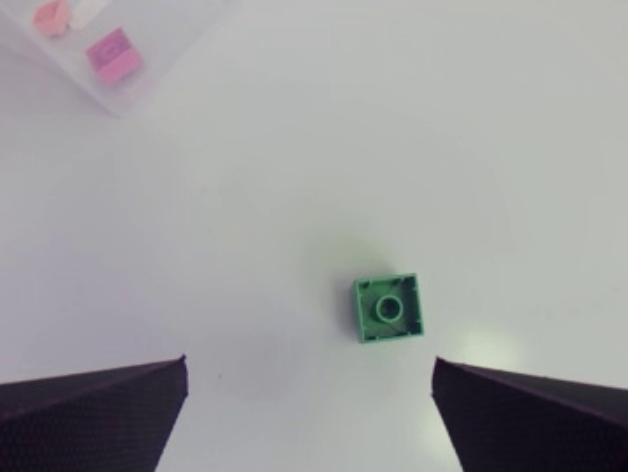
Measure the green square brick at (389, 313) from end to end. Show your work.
True size ≈ 3.2 cm
Edge pixels: (385, 277), (392, 339)
Apparent size = sqrt((392 - 385)^2 + (339 - 277)^2) = 62 px
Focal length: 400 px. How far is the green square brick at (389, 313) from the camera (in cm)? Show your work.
Distance from the camera = focal length * true size / apparent size = 400 * 3.2 / 62 = 20.6 cm
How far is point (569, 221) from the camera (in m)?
0.224
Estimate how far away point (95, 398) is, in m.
0.061
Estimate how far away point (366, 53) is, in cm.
24.6
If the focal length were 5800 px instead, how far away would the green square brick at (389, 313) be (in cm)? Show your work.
Distance from the camera = focal length * true size / apparent size = 5800 * 3.2 / 62 = 299.4 cm
